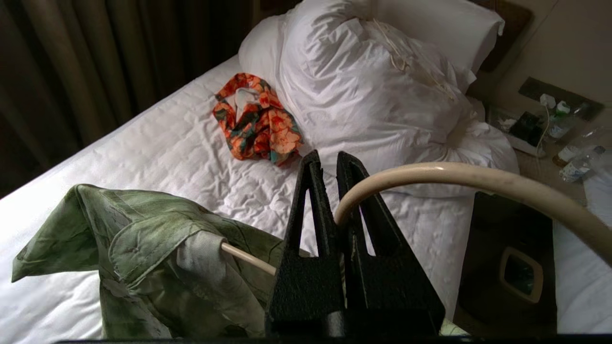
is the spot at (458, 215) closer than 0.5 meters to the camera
no
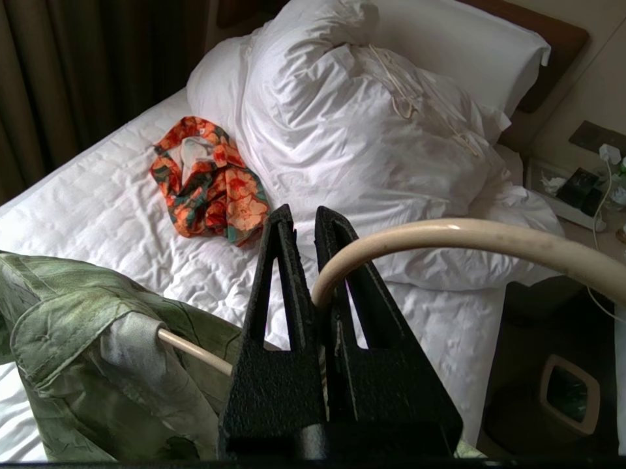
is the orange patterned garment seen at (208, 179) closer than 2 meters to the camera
yes
